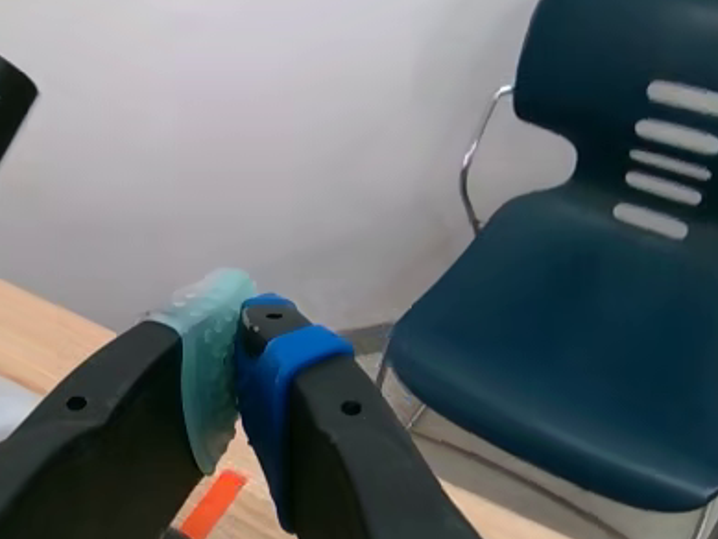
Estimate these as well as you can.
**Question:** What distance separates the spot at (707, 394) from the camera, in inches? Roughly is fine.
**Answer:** 36 in

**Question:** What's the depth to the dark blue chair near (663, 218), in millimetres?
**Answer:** 1135 mm

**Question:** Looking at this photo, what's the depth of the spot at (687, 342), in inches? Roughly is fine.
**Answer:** 38 in

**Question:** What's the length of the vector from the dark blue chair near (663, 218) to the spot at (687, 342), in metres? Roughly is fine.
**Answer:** 0.24 m

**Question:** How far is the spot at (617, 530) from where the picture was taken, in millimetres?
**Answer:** 1205 mm

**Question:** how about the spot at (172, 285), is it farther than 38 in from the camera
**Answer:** yes

